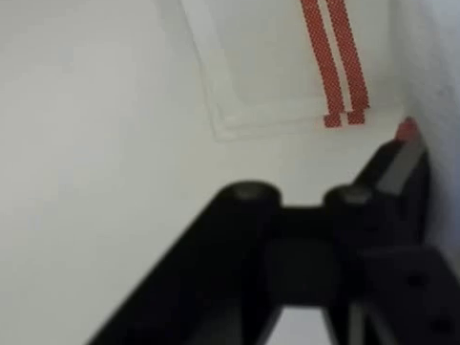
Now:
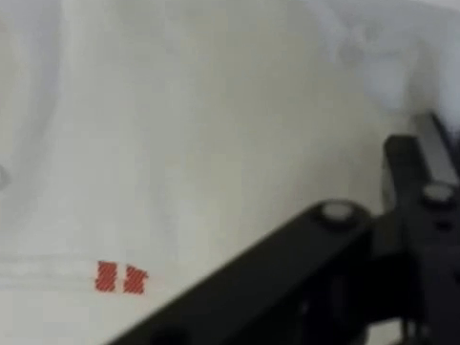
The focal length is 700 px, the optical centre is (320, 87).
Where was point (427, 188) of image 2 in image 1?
on the gripper
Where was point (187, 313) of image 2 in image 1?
on the gripper
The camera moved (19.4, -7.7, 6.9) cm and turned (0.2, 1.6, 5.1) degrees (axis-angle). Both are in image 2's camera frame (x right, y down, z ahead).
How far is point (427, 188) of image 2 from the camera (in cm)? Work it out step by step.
In image 1: it moves with the camera, so can't triangulate
Estimated depth: about 12.6 cm
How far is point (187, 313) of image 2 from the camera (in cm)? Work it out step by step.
In image 1: it moves with the camera, so can't triangulate
Estimated depth: about 9.5 cm
